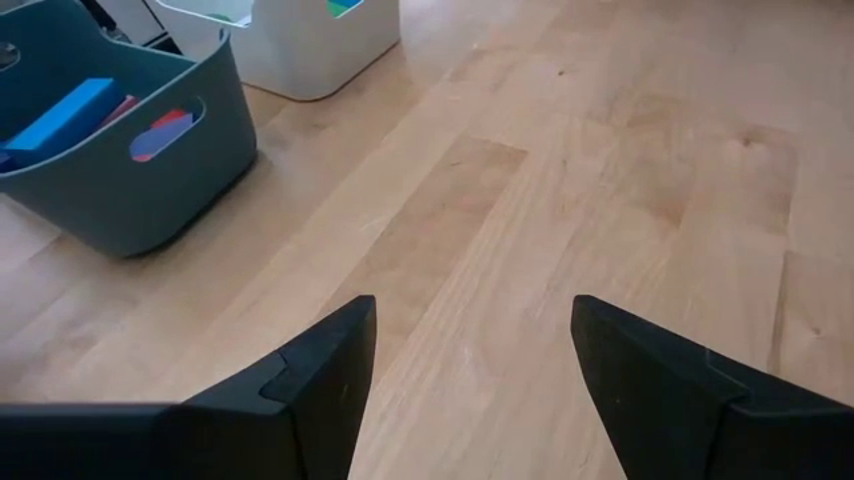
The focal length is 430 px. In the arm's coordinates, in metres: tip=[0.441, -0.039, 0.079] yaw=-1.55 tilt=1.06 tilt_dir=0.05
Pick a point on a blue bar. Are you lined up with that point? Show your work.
Blue bar: at (60, 114)
Going straight down, the gripper lands at: (466, 428)
Gap right in the picture ≈ -0.245 m
Gap up in the picture ≈ 0.181 m
Picture right, in the arm's axes = (cos(yaw), sin(yaw)) = (cos(-1.55), sin(-1.55)) = (0.021, -1.000)
Picture up, in the arm's axes = (-sin(yaw), cos(yaw)) = (1.000, 0.021)
Move = gap right × picture right + gap up × picture up = -0.245 × (0.021, -1.000) + 0.181 × (1.000, 0.021) = (0.176, 0.249) m
Goal = tip + move = (0.441, -0.039) + (0.176, 0.249) = (0.617, 0.210) m
Length of the move = √(0.176² + 0.249²) = 0.305 m
Lined up (within 0.02 m)? 0.305 ≥ 0.02, so no
